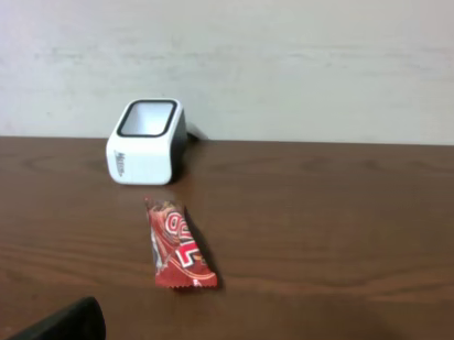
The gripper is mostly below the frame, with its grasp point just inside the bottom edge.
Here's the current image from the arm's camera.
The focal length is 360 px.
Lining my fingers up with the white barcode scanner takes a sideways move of 7 inches left.
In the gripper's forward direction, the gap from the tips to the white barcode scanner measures 15 inches.
